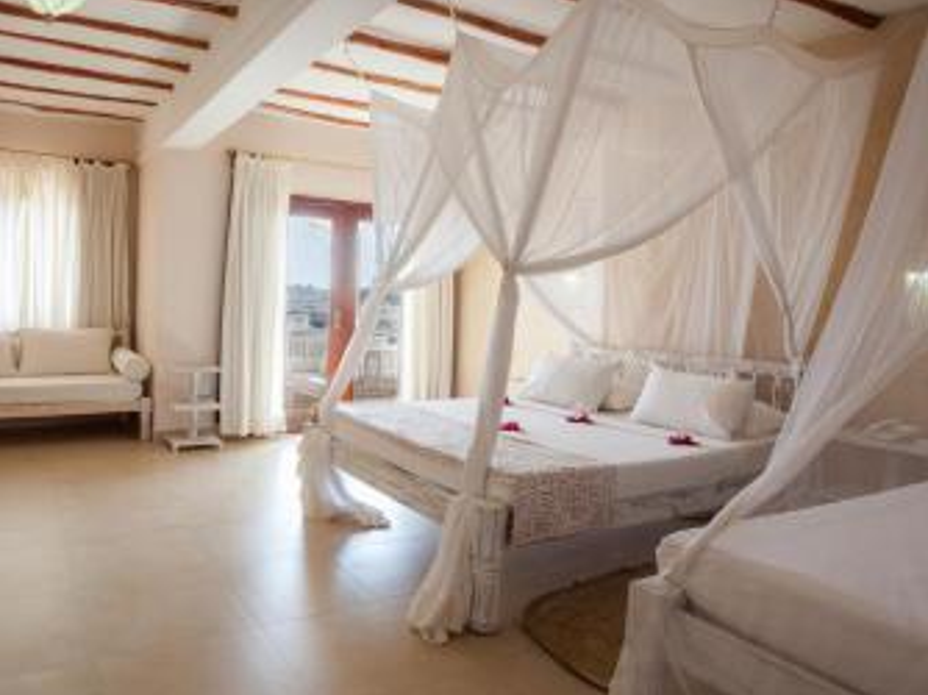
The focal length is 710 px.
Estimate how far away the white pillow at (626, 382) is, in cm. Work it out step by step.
Edges: (631, 353), (617, 412)
Actual size ≈ 37.3 cm
Size in pixels = √((631 - 617)² + (412 - 353)²) = 61 px
Depth = focal length · actual size / size in pixels = 710 · 37.3 / 61 = 434.1 cm
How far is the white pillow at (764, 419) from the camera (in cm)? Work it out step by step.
Edges: (761, 401), (746, 439)
Actual size ≈ 20.8 cm
Size in pixels = √((761 - 746)² + (439 - 401)²) = 41 px
Depth = focal length · actual size / size in pixels = 710 · 20.8 / 41 = 360.2 cm
